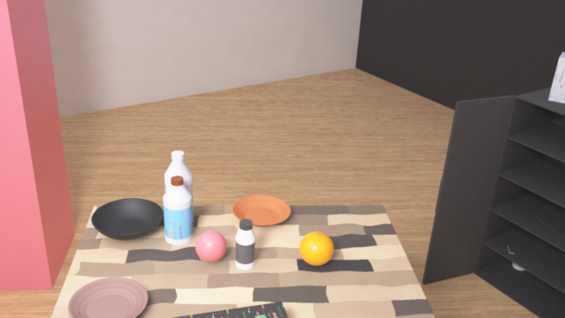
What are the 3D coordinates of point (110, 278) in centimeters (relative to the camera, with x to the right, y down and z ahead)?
(-37.3, 25.9, 126.4)

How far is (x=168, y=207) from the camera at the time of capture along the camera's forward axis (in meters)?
1.386

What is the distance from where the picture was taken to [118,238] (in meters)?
1.391

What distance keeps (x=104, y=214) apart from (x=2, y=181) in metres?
0.968

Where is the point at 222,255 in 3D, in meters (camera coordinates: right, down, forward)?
(-0.139, 0.225, 1.359)

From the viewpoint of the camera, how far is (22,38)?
209.6 cm

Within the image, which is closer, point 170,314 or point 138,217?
point 170,314

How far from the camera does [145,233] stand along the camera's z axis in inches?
55.36

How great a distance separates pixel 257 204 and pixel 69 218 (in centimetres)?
147.8

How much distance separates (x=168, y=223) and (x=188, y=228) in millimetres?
50

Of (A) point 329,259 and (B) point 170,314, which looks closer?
(B) point 170,314

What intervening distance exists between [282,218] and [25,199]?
48.98 inches

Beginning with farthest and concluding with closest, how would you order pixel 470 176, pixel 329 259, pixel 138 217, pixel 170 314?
pixel 470 176
pixel 138 217
pixel 329 259
pixel 170 314

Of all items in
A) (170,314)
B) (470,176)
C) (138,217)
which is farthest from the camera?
(470,176)

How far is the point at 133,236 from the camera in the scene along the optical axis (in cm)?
139.1

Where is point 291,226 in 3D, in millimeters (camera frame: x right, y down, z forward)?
(24, 176, 1527)

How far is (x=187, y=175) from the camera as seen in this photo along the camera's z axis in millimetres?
1447

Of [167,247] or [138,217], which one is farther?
[138,217]

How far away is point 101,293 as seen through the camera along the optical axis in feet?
4.075

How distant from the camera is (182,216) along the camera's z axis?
139.4 cm

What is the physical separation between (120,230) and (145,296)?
0.294 metres

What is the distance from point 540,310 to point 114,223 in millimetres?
1903

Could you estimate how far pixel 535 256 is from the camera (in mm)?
2558
